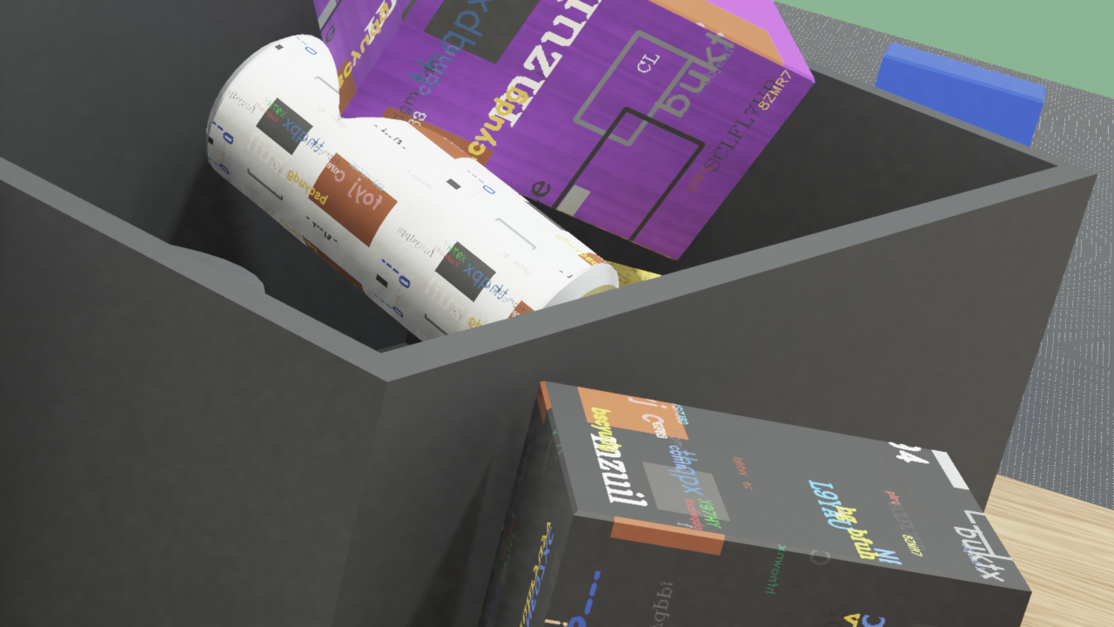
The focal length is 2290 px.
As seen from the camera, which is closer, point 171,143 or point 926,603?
point 926,603

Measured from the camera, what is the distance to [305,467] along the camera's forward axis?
1.554 feet

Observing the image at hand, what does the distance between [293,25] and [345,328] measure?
14.5 cm

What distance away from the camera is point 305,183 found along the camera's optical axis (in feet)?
2.264

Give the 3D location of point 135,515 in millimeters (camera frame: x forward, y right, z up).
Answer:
(504, -93, -44)

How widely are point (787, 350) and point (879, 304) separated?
0.052 meters

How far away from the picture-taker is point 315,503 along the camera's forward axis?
474 millimetres

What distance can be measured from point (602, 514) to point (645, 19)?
0.281 metres

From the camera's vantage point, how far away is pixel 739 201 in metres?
0.833

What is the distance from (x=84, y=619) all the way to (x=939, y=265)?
28.5 cm

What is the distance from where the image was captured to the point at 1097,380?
321.6 centimetres

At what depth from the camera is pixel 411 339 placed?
0.931 meters

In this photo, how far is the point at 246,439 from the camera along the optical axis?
482mm

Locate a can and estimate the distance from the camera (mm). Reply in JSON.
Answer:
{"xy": [390, 200], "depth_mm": 678}

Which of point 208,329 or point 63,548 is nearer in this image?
point 208,329

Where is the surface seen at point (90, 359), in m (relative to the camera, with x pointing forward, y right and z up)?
(0.505, -0.103, -0.010)

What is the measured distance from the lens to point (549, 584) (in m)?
0.450

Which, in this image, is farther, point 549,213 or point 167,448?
point 549,213
